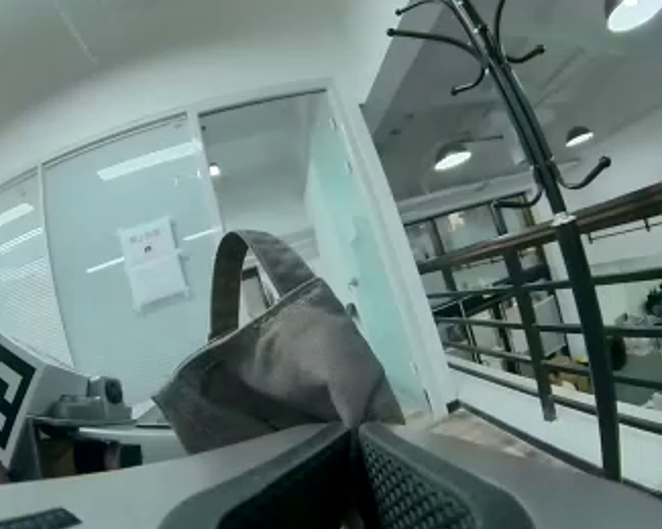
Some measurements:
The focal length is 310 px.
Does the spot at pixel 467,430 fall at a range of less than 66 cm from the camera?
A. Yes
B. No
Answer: B. No
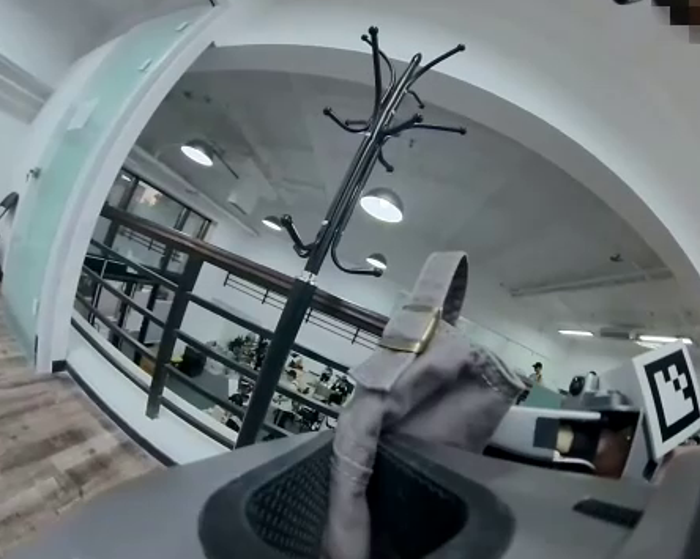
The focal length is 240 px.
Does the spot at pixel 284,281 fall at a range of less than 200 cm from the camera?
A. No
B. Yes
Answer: B. Yes
